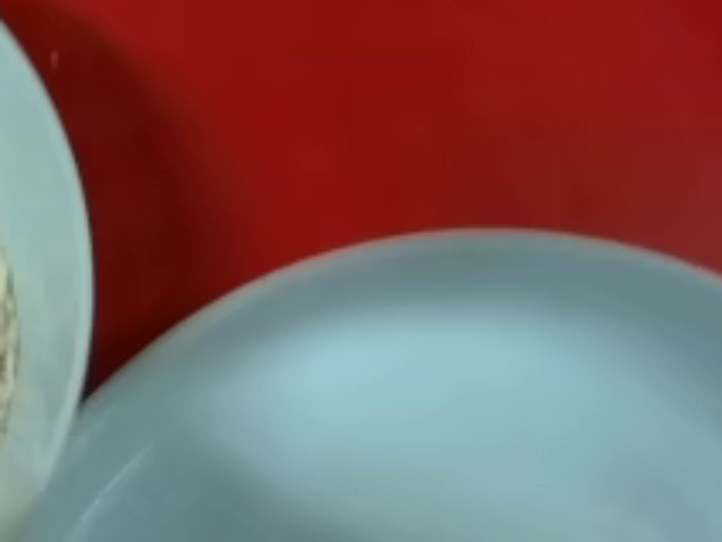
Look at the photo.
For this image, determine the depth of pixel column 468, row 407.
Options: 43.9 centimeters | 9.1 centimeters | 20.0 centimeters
20.0 centimeters
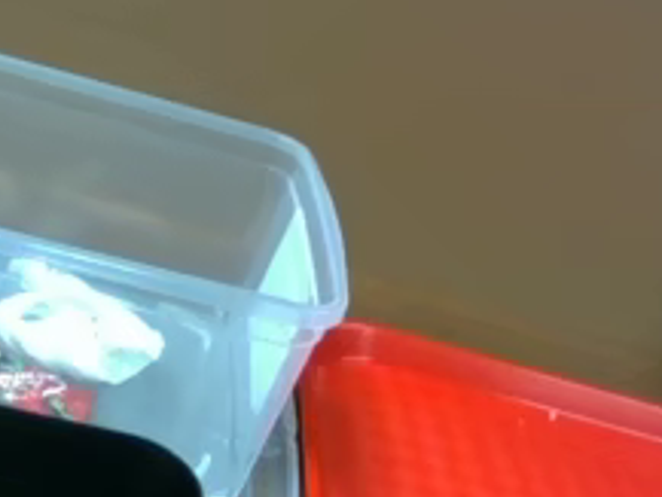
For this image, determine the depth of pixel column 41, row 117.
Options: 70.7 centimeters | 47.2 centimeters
47.2 centimeters
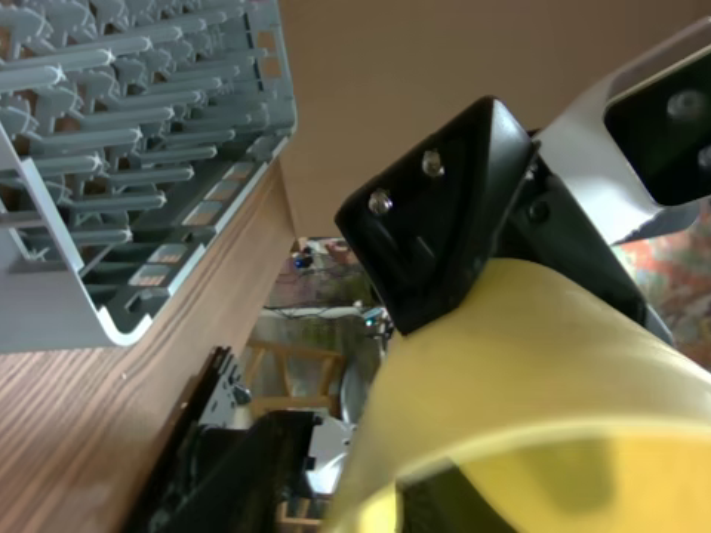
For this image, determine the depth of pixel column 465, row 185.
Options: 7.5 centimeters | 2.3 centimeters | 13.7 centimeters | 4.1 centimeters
13.7 centimeters
